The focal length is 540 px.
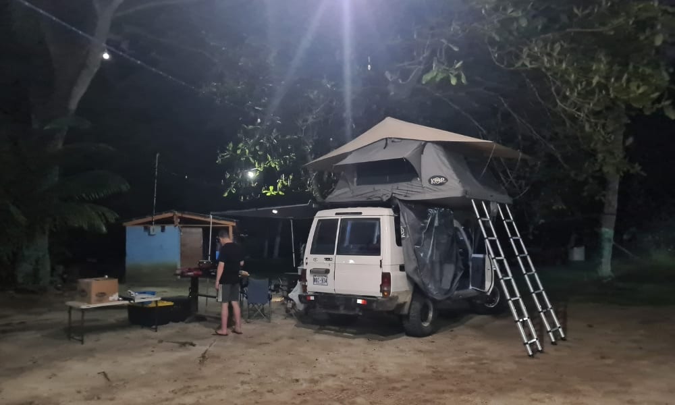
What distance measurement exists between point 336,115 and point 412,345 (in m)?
5.85

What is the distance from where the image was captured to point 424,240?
803 cm

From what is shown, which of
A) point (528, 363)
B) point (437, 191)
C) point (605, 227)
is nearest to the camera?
point (528, 363)

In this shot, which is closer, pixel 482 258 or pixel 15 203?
pixel 482 258

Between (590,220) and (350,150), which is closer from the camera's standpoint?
(350,150)

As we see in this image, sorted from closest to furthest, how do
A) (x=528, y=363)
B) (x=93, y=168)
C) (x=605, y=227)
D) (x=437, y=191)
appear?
(x=528, y=363) < (x=437, y=191) < (x=605, y=227) < (x=93, y=168)

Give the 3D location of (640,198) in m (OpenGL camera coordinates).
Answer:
(12.32, 0.18, -21.97)

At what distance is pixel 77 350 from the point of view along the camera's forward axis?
7.07 m

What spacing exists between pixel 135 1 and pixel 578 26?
1119 cm

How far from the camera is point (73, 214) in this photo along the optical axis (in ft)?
43.6

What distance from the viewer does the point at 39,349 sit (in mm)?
7203

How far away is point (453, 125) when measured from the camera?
12.6 meters

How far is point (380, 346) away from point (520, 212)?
13931mm

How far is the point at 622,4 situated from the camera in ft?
26.8

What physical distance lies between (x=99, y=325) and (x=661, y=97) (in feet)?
37.2

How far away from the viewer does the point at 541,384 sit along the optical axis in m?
5.65

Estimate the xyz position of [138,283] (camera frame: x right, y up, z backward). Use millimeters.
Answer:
(-5851, -2366, -15867)

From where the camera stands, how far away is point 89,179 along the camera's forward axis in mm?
14422

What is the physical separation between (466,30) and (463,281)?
167 inches

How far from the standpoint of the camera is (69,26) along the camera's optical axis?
13.9m

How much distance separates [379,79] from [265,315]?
5163 millimetres

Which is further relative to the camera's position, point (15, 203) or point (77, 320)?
point (15, 203)

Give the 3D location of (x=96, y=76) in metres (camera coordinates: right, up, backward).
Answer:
(-8.32, 4.34, -18.66)
